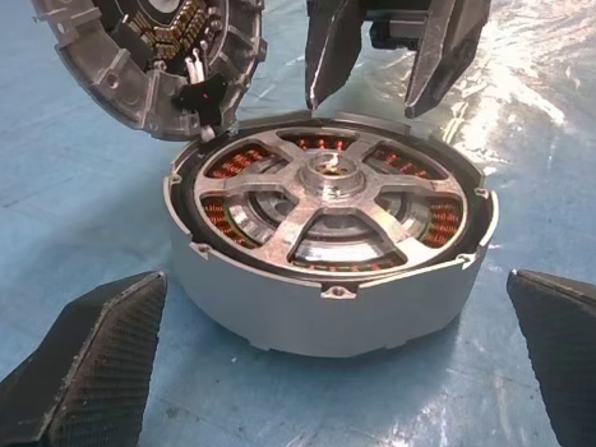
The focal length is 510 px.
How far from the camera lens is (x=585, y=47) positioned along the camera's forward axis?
0.362 m

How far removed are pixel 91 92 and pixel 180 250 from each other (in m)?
0.047

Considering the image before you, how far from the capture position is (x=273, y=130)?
0.567 ft

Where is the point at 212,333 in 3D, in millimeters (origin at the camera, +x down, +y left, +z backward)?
(32, 25, -144)

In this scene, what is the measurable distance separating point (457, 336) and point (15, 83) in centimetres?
27.5

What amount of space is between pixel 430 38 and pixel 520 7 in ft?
1.110

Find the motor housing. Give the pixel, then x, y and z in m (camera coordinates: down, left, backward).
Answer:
(320, 299), at (0.017, -0.005, -0.111)

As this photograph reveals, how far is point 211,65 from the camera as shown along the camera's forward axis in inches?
6.62

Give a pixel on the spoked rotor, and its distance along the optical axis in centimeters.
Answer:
[331, 183], 14.3 centimeters

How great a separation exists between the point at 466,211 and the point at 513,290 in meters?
0.045

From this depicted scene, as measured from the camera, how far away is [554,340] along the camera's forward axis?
0.086m

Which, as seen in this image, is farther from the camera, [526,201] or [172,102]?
[526,201]

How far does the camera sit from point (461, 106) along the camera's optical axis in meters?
0.276

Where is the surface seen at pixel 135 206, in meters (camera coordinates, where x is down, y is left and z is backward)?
(-0.006, 0.062, -0.192)

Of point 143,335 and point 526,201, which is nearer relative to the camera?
point 143,335

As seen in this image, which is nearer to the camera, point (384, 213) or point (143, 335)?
point (143, 335)

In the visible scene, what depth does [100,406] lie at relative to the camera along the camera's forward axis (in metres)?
0.069

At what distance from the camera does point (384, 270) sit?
0.121 metres

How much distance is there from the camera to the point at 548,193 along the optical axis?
8.31 inches
